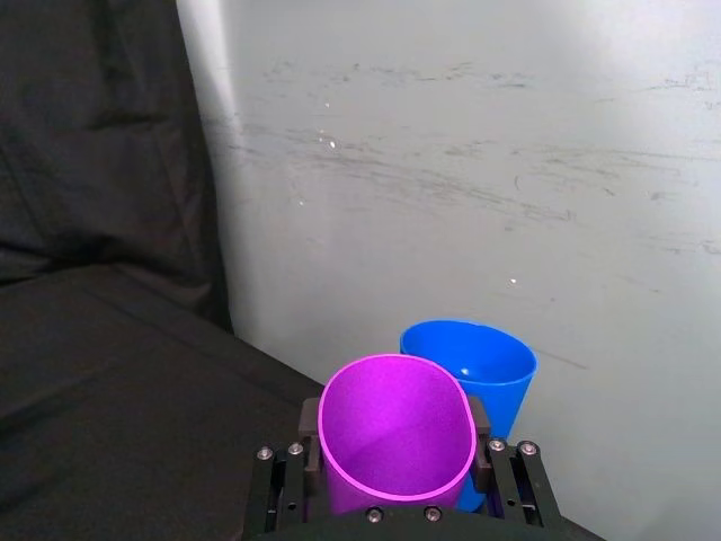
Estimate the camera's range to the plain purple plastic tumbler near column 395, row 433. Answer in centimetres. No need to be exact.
It's roughly 17 centimetres from the lens.
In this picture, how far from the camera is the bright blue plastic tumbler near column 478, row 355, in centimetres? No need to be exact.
I'd estimate 32 centimetres.
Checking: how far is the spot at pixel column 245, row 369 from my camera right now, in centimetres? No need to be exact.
Roughly 48 centimetres.
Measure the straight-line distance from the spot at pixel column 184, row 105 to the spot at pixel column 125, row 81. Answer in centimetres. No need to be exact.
Just about 9 centimetres.
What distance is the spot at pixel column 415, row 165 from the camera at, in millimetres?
The camera is 612 millimetres from the spot at pixel column 415, row 165.
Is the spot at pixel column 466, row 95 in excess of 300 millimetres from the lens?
yes
